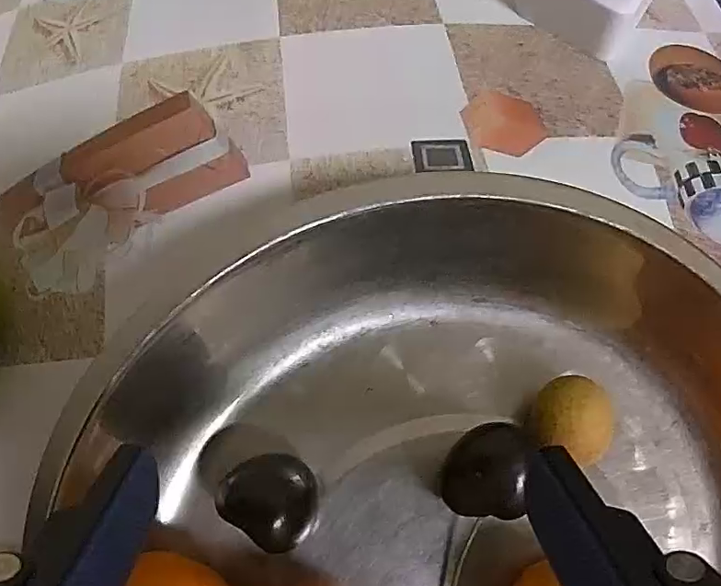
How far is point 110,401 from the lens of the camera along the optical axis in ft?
0.432

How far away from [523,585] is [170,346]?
11.0cm

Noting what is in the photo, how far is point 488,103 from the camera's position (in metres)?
0.193

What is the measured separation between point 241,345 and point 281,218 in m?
0.037

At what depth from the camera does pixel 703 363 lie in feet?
0.478

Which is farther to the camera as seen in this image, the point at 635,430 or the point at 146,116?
the point at 146,116

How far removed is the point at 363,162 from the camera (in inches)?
7.30

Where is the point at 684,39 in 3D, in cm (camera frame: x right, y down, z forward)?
(14.9, -11.6, 20.9)

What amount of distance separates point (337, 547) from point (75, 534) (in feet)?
0.284

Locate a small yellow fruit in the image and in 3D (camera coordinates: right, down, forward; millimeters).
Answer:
(571, 406), at (55, 29, 138)

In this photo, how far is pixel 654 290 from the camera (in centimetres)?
14.7

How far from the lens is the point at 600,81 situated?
19.8 centimetres

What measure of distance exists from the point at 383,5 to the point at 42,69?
150 millimetres

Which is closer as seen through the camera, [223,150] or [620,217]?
[620,217]

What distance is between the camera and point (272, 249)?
0.469ft

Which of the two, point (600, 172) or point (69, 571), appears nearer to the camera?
point (69, 571)

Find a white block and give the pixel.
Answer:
[574, 5]

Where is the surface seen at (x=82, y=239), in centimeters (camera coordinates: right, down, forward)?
(-9.6, -1.9, 17.9)

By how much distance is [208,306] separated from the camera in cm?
14.2
